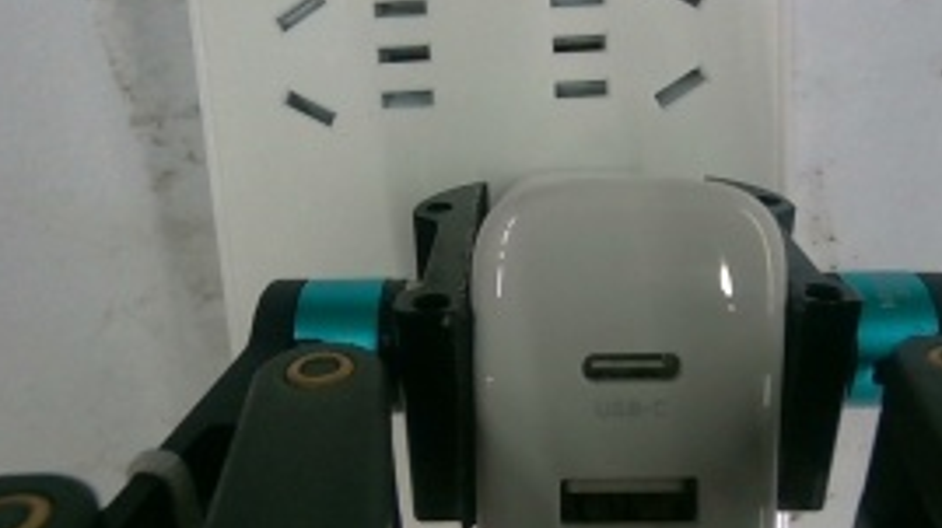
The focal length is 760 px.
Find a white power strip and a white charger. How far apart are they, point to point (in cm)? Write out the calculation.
White power strip: pixel (492, 26), depth ≈ 10.9 cm
White charger: pixel (632, 267), depth ≈ 8.2 cm
Offset across the image ≈ 3.9 cm
Depth offset = 10.9 - 8.2 = 2.7 cm
Straight-line distance = sqrt(offset across the image^2 + depth offset^2) = sqrt(3.9^2 + 2.7^2) = 4.7 cm
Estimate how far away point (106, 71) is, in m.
0.139
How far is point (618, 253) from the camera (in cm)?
8.2
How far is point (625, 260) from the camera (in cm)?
8.2
